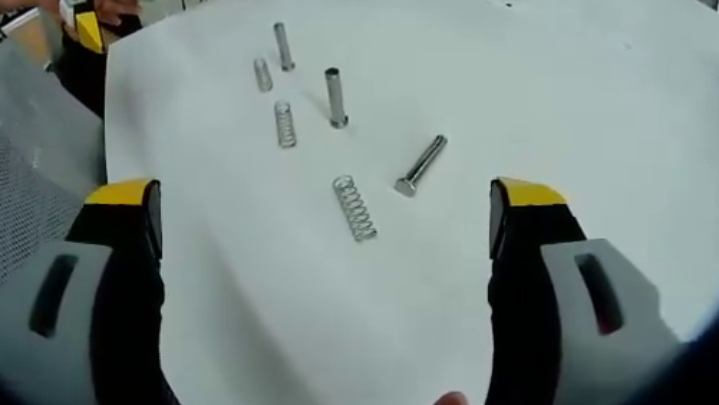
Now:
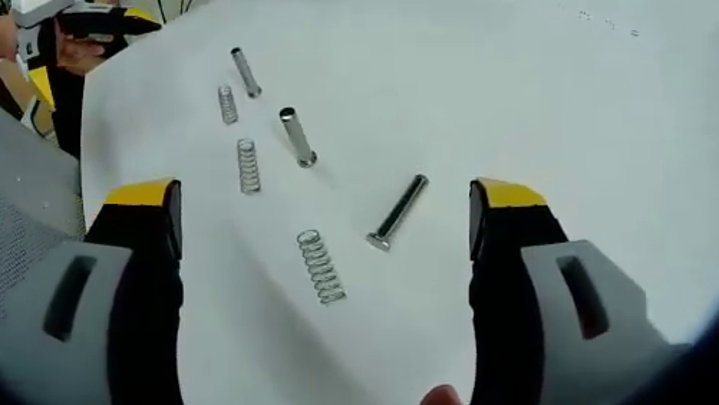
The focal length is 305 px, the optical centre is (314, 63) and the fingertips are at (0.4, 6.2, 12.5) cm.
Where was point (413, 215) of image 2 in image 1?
[434, 168]
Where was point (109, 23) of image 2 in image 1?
out of view
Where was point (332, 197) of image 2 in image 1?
[362, 152]
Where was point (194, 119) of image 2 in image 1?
[231, 85]
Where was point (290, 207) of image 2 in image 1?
[324, 159]
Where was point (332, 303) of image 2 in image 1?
[364, 241]
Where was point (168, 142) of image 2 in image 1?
[204, 105]
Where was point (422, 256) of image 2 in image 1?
[442, 202]
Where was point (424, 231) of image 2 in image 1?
[443, 182]
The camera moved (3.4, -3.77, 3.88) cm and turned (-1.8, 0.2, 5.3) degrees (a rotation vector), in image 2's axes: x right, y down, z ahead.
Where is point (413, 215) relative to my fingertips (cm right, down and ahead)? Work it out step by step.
Match in image 1: (434, 168)
Lens distortion: too large to triangulate
Estimated depth ≈ 18.6 cm
Right of the camera ≈ 6.9 cm
Down from the camera ≈ 10.6 cm
From the fingertips = (right, down, depth) − fingertips = (6.9, 10.6, 18.6) − (0.4, 6.2, 12.5) = (6.5, 4.4, 6.1) cm
Would closing now pinch that exact spot? no
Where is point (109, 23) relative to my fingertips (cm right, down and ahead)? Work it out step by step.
Match in image 1: out of view, so can't triangulate
Estimated depth ≈ 25.2 cm
Right of the camera ≈ -20.3 cm
Down from the camera ≈ -3.9 cm
From the fingertips = (right, down, depth) − fingertips = (-20.3, -3.9, 25.2) − (0.4, 6.2, 12.5) = (-20.7, -10.1, 12.7) cm
Would closing now pinch that exact spot? no
